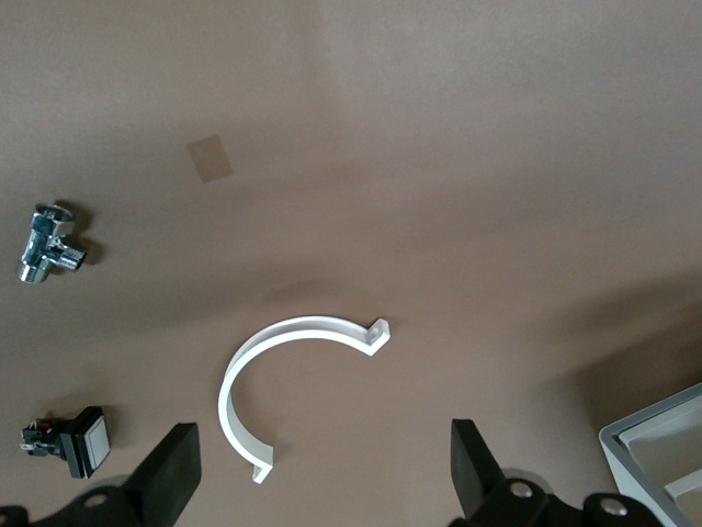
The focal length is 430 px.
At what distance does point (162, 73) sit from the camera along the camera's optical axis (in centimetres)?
27.9

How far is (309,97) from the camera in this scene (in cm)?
29.6

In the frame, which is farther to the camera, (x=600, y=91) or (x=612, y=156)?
(x=612, y=156)

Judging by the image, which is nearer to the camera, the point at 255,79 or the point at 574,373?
the point at 255,79

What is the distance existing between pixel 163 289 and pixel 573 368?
39.0 centimetres

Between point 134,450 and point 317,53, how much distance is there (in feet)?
1.24

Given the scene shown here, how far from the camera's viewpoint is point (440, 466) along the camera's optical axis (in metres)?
0.45

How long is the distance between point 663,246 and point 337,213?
29.9 centimetres

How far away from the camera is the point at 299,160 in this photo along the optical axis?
0.31 meters

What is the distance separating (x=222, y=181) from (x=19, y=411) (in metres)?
0.27

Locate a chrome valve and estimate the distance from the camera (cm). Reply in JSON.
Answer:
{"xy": [51, 242], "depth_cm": 29.6}

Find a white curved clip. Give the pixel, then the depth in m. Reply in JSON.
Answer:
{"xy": [244, 356], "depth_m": 0.350}

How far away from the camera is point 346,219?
1.095ft

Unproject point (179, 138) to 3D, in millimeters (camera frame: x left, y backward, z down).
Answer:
(122, -296, -90)

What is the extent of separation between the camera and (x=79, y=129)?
285 millimetres

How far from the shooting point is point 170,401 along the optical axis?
0.38 m

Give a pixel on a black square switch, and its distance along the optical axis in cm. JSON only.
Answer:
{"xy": [68, 443], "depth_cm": 34.4}

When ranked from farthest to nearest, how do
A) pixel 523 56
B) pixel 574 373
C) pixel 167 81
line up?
pixel 574 373
pixel 523 56
pixel 167 81

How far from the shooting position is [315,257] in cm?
34.3

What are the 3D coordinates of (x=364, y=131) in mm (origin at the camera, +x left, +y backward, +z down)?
(-7, -310, -100)
